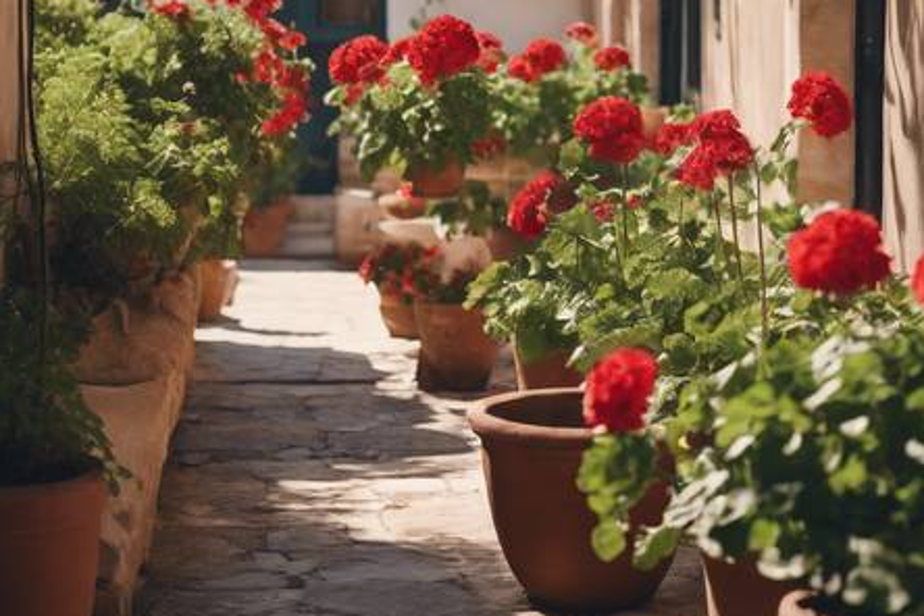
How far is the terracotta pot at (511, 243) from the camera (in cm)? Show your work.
Edges: (487, 243), (532, 243)
Actual size ≈ 23.9 cm
Size in the image = 532 - 487 = 45 px
Focal length ≈ 2100 px
Depth = focal length * actual size / size in the image = 2100 * 23.9 / 45 = 1115.3 cm
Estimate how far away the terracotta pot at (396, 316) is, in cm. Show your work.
Edges: (396, 295), (396, 339)
Actual size ≈ 24.9 cm
Size in the image = 339 - 295 = 44 px
Depth = focal length * actual size / size in the image = 2100 * 24.9 / 44 = 1188.4 cm
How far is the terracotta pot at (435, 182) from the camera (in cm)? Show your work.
Edges: (406, 182), (465, 170)
Actual size ≈ 30.1 cm
Size in the image = sqrt((465 - 406)^2 + (182 - 170)^2) = 60 px
Depth = focal length * actual size / size in the image = 2100 * 30.1 / 60 = 1053.5 cm
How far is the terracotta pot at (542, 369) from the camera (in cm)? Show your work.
Edges: (515, 375), (580, 375)
Actual size ≈ 25.7 cm
Size in the image = 580 - 515 = 65 px
Depth = focal length * actual size / size in the image = 2100 * 25.7 / 65 = 830.3 cm
